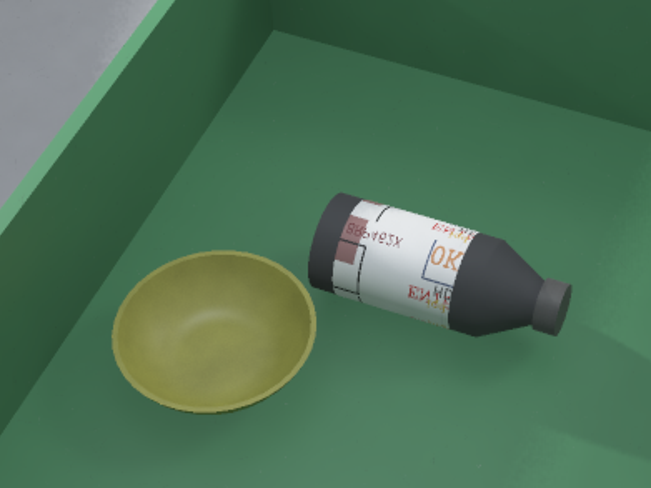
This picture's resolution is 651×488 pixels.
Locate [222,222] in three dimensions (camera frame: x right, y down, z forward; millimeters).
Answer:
(-61, -13, 1020)

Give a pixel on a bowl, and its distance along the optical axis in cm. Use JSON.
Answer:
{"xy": [213, 332], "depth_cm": 96.2}

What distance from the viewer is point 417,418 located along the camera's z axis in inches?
36.23

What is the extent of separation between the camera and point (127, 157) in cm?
97.7

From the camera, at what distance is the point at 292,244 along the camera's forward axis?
3.302 ft

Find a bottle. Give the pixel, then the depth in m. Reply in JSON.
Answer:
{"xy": [430, 270], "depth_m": 0.921}

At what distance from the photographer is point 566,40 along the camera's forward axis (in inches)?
40.32

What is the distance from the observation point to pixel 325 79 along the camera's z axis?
1.10 meters

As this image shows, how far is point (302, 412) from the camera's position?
0.93 metres

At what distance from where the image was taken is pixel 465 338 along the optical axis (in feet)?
3.13

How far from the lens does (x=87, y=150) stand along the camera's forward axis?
3.046ft
